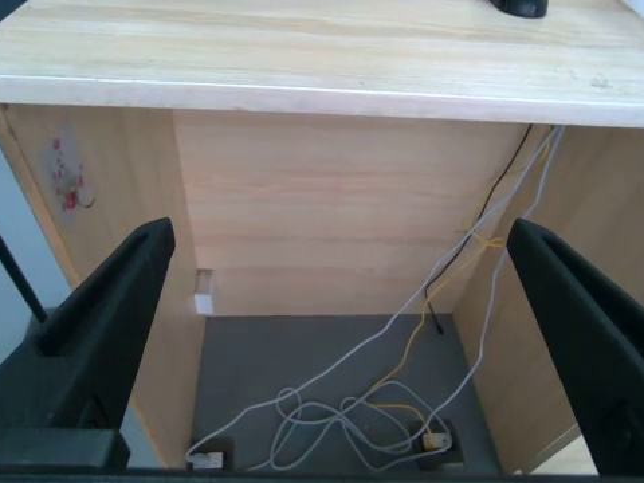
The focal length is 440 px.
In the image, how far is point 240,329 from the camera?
1.24 m

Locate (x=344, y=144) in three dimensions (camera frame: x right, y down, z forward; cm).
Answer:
(4.4, -19.2, 89.5)

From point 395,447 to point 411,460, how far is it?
4.6 cm

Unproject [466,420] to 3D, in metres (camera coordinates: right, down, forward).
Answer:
(0.368, 0.457, 1.140)

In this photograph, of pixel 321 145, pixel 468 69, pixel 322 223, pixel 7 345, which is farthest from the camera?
pixel 7 345

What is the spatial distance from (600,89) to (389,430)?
965 millimetres

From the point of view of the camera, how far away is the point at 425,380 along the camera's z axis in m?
1.20

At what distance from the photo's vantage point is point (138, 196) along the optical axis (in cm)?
61.6

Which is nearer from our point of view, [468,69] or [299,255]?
[468,69]

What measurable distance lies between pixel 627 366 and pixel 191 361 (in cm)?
104.0

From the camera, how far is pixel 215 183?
0.93 m

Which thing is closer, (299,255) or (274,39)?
(274,39)

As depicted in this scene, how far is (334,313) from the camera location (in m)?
1.30

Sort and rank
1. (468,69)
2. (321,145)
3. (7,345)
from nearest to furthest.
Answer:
(468,69)
(321,145)
(7,345)

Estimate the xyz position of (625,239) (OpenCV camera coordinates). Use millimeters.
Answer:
(491, -3, 732)

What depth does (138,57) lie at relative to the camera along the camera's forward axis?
30.6 centimetres

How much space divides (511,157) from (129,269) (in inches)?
38.46

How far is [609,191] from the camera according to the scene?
764mm

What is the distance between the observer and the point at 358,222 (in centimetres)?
105.0

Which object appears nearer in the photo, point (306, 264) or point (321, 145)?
point (321, 145)

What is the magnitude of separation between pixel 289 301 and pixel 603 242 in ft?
2.47

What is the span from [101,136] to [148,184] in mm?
181

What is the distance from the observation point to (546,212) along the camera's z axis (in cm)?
91.8
